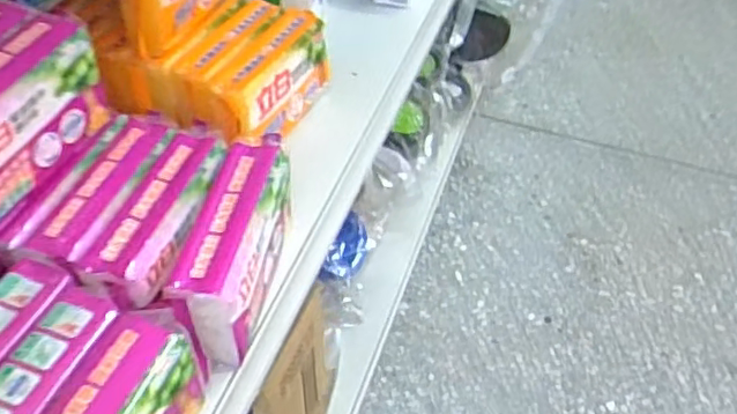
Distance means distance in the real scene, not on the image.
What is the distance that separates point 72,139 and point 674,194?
126.2cm

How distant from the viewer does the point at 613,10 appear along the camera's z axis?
181.7 cm

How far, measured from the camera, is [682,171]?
1.423 meters

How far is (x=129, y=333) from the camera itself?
0.324 m

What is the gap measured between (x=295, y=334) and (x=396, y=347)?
0.615 meters

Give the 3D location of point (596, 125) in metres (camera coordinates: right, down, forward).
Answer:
(0.489, -0.174, 1.485)

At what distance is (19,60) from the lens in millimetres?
354

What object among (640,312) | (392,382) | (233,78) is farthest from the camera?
(640,312)

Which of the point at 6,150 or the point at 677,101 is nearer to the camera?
the point at 6,150

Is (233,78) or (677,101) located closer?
(233,78)

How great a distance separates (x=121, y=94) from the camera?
1.598 ft

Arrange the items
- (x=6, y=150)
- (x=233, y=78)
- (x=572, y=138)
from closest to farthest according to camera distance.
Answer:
(x=6, y=150)
(x=233, y=78)
(x=572, y=138)

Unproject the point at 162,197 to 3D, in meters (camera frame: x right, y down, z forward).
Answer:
(-0.115, -0.005, 0.387)

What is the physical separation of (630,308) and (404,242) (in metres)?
0.437

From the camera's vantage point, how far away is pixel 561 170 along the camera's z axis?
1.408 metres

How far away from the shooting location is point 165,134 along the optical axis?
16.72 inches

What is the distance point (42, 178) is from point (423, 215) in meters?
0.753

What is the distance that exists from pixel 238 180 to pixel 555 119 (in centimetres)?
121.8

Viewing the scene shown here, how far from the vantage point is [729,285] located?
122.4 cm

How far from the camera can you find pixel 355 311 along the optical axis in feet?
3.157

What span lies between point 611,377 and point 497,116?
665 mm

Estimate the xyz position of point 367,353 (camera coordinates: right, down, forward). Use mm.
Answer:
(-1, 199, 945)

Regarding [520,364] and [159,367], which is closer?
[159,367]
